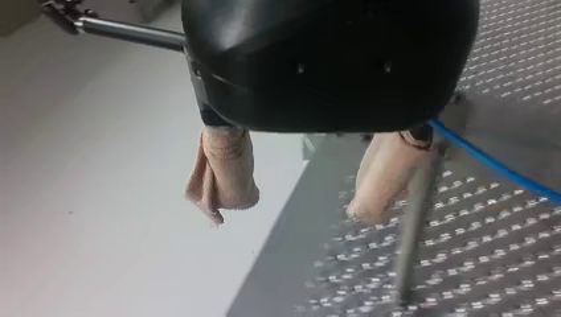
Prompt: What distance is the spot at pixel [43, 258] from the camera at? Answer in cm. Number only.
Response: 117.3

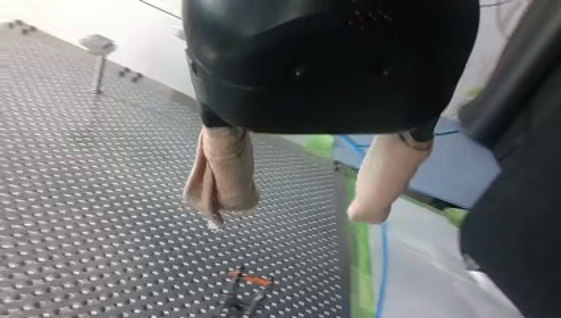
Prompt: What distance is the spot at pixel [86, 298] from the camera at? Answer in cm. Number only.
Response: 44.2

